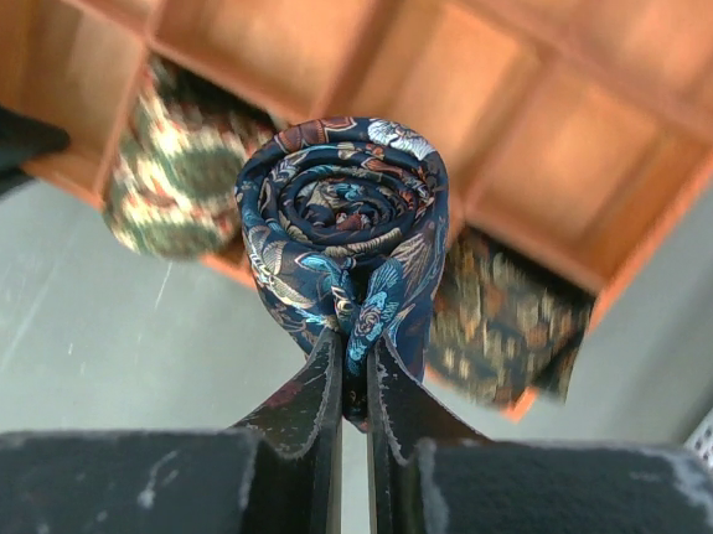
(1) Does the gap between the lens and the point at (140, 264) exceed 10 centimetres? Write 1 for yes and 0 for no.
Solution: 1
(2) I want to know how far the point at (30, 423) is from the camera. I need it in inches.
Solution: Somewhere near 14.6 inches.
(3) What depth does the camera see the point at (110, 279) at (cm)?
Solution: 32.1 centimetres from the camera.
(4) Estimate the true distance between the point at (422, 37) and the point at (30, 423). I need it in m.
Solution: About 0.387 metres, straight-line.
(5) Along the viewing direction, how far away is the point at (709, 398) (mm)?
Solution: Looks like 304 millimetres.
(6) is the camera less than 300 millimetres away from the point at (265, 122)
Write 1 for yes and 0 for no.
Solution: 1
